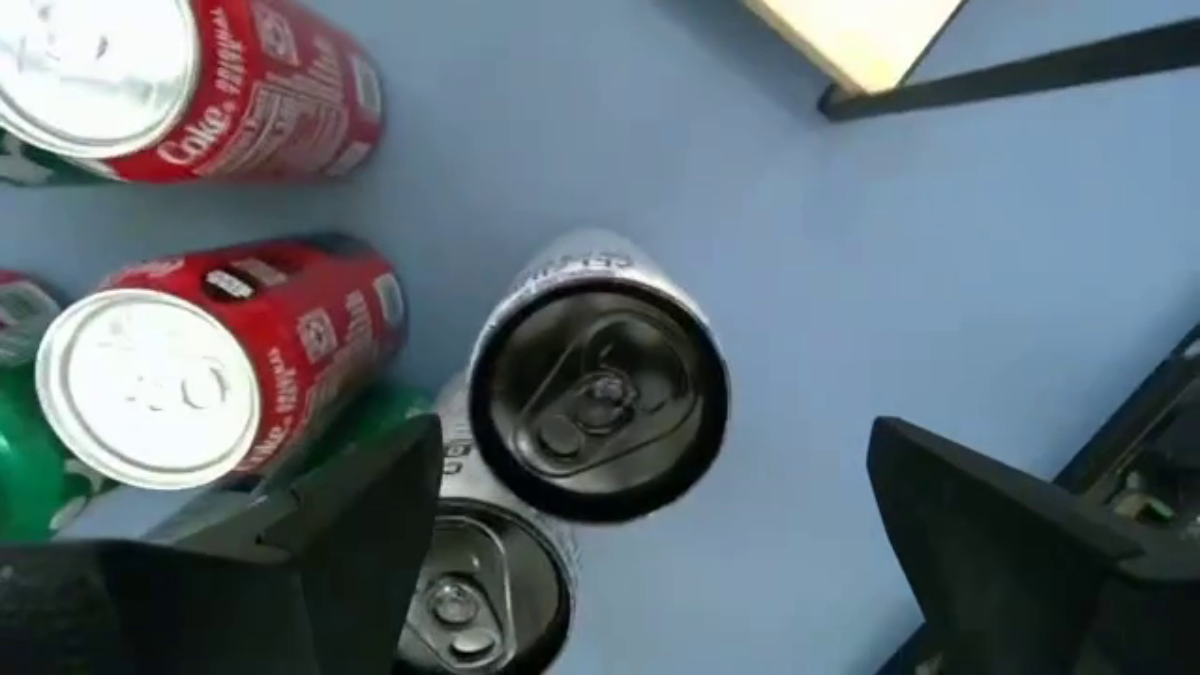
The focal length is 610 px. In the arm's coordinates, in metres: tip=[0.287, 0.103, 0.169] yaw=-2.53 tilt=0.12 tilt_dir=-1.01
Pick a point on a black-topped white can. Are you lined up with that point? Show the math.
Black-topped white can: pixel (595, 404)
Where the gripper would land: (656, 402)
Error right in the picture ≈ -0.014 m
Error up in the picture ≈ 0.000 m
Picture right, in the arm's axes = (cos(yaw), sin(yaw)) = (cos(-2.53), sin(-2.53)) = (-0.819, -0.574)
Picture up, in the arm's axes = (-sin(yaw), cos(yaw)) = (0.574, -0.819)
Move = error right × picture right + error up × picture up = -0.014 × (-0.819, -0.574) + 0.000 × (0.574, -0.819) = (0.011, 0.008) m
Target = tip + move = (0.287, 0.103) + (0.011, 0.008) = (0.298, 0.111) m
Length of the move = √(0.011² + 0.008²) = 0.014 m
Lined up (within 0.02 m)? 0.014 < 0.02, so yes
